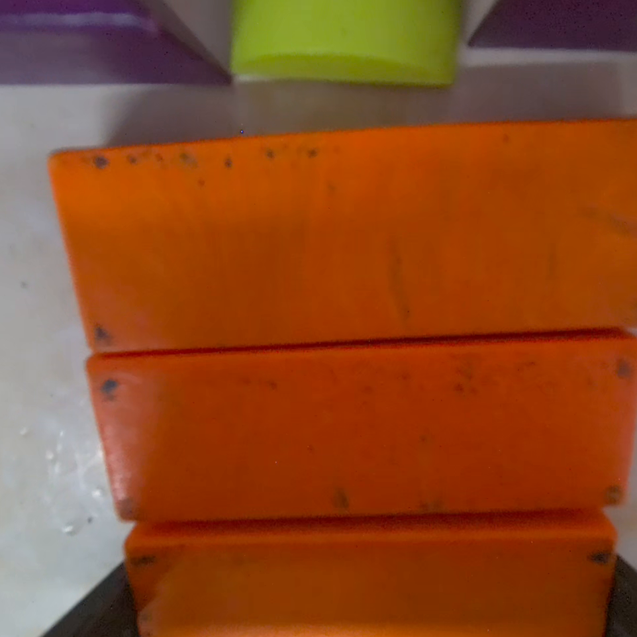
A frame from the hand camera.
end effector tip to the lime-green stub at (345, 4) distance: 9.7 cm
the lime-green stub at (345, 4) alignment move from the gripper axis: 0.2 cm left and 9.7 cm up
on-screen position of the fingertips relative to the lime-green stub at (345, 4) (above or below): below
